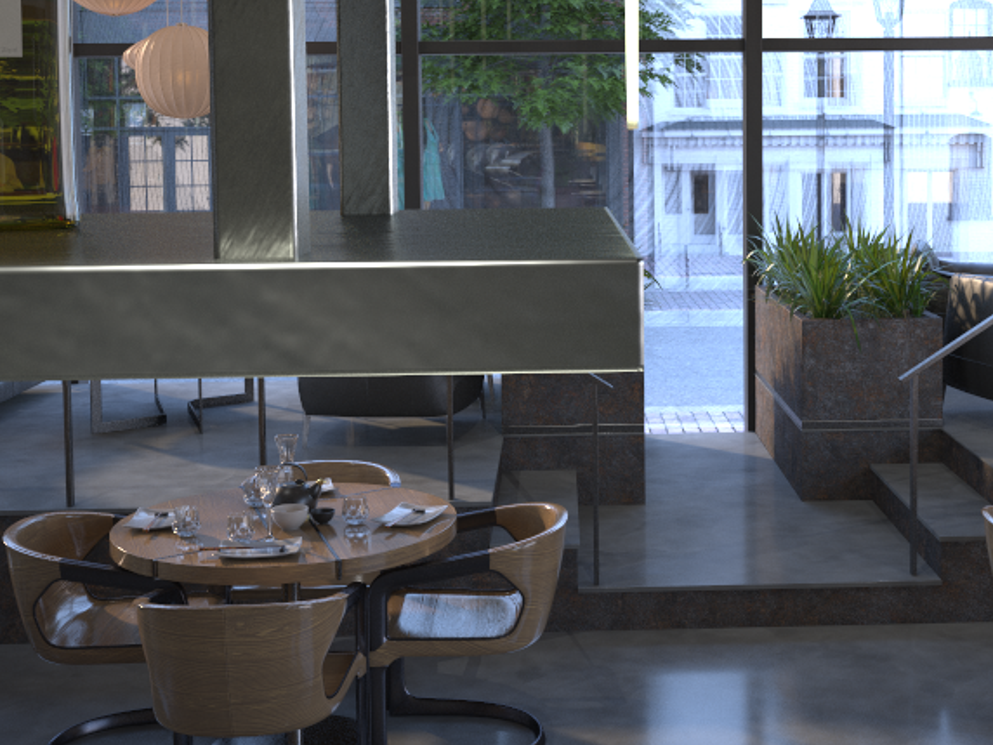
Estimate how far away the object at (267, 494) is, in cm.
473.4
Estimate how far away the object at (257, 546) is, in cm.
459.3
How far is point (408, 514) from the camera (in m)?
4.952
